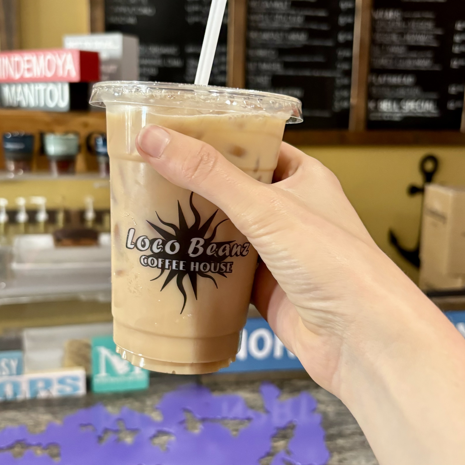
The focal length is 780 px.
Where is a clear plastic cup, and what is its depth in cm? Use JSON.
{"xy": [183, 225], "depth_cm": 34.1}
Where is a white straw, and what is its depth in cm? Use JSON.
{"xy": [218, 5], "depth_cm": 33.9}
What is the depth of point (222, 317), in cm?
35.8
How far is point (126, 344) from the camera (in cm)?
36.5
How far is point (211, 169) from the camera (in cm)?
32.2
